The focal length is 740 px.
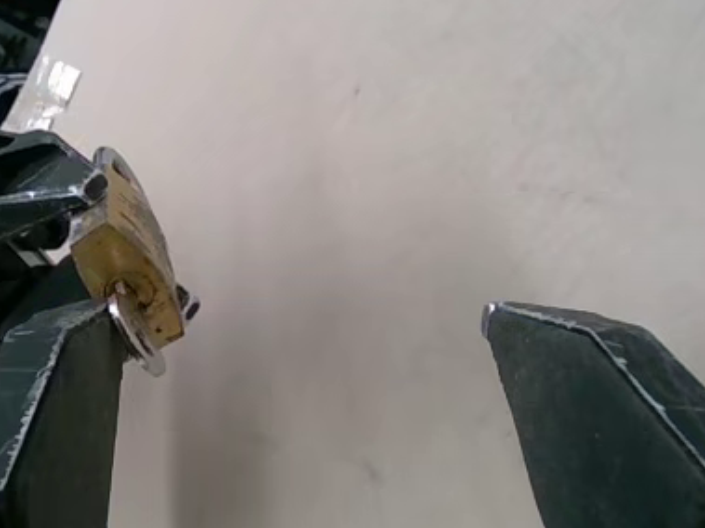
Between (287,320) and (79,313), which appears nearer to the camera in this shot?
(79,313)

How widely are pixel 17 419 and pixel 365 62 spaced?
0.678ft

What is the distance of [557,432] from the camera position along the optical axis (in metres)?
0.088

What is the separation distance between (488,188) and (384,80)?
68 millimetres

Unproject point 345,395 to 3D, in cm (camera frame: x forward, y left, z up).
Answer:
(19.4, 0.2, -3.5)

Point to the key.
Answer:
[140, 335]

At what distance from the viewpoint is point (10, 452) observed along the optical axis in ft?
0.194

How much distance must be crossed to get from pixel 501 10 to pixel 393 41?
42 mm

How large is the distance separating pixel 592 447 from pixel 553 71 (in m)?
0.130

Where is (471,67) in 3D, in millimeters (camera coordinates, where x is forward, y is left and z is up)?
(211, -32, 54)

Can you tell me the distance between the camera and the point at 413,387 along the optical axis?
179mm

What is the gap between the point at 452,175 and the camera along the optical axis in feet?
0.651

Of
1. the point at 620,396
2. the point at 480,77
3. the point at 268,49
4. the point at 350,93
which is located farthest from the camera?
the point at 268,49

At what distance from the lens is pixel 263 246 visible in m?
0.248

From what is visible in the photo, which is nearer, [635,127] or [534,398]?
[534,398]

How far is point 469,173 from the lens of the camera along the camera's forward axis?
19.4 centimetres

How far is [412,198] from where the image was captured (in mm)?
206

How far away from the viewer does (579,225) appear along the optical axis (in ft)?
0.544
